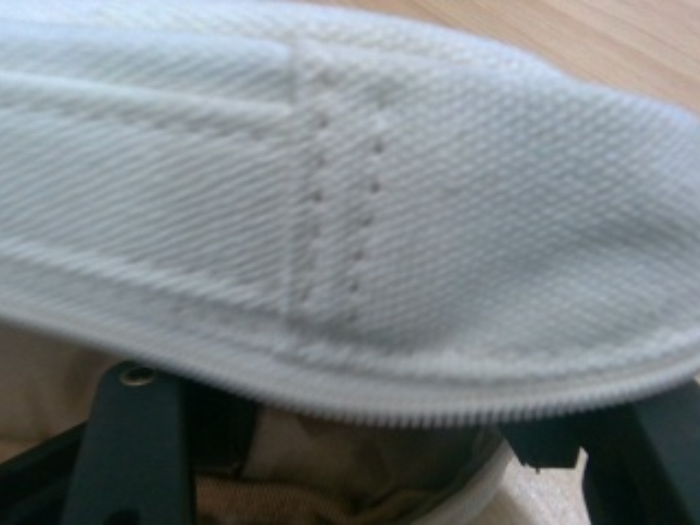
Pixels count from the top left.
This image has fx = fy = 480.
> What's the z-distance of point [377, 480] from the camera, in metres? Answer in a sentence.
The range from the camera to point [377, 480] is 0.09 metres.
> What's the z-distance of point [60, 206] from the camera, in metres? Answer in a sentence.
The range from the camera to point [60, 206] is 0.06 metres.
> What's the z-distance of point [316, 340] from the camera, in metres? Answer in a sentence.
The range from the camera to point [316, 340] is 0.06 metres.
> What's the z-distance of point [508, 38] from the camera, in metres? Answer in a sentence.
The range from the camera to point [508, 38] is 0.18 metres.
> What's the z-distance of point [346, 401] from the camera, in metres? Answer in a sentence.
The range from the camera to point [346, 401] is 0.06 metres.
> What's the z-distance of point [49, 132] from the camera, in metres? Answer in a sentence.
The range from the camera to point [49, 132] is 0.06 metres.
